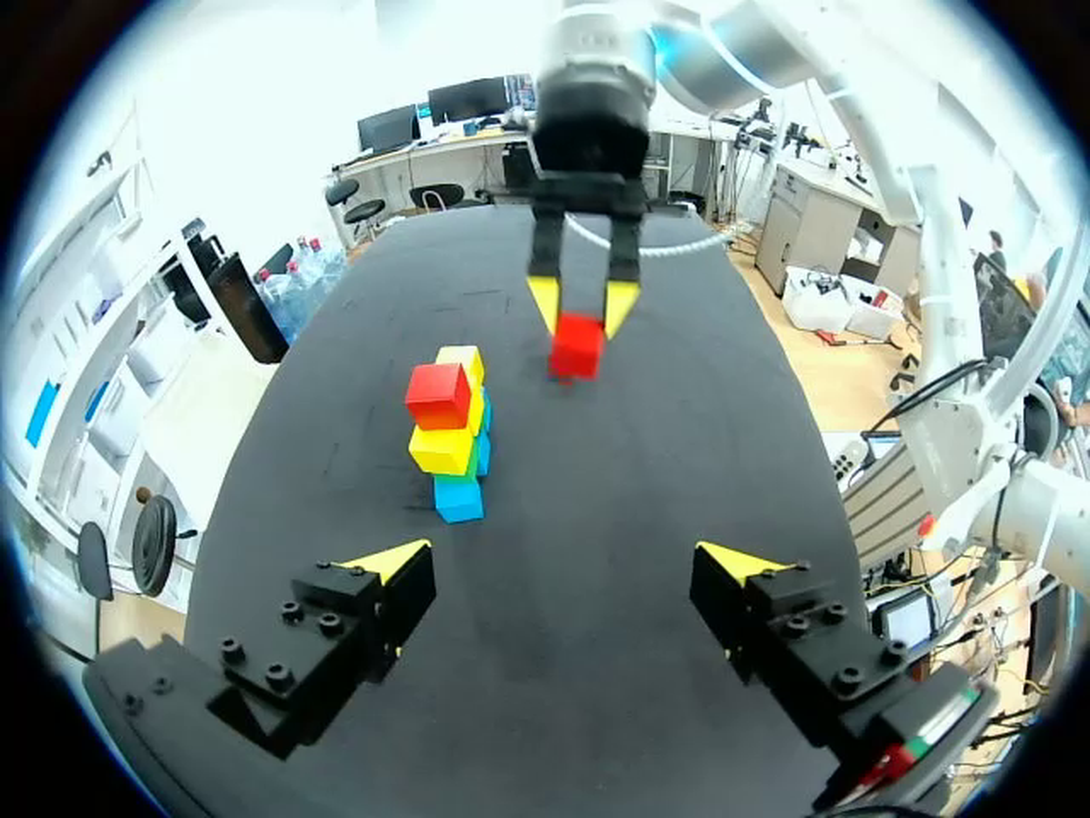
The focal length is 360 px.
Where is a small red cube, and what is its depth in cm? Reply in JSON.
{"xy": [581, 333], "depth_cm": 22.1}
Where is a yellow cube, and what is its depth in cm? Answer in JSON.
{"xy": [440, 450], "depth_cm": 20.6}
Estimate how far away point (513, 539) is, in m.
0.260
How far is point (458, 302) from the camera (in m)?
0.449
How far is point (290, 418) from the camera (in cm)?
34.3
